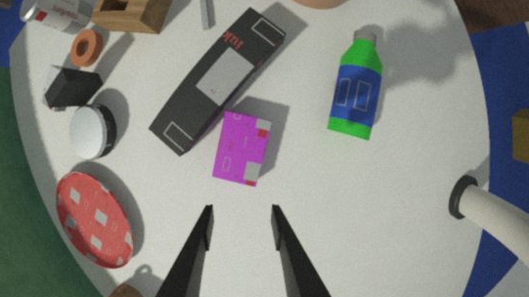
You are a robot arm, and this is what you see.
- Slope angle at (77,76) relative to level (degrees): 90 degrees
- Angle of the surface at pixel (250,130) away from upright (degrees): 90 degrees
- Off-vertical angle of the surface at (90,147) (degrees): 90 degrees
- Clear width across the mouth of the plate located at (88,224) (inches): 7.7 inches
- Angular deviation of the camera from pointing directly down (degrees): 9 degrees
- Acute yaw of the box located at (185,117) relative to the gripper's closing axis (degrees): 49 degrees
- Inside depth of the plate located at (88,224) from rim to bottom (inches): 0.7 inches
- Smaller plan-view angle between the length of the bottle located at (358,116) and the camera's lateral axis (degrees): 78 degrees
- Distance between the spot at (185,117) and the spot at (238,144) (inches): 2.7 inches
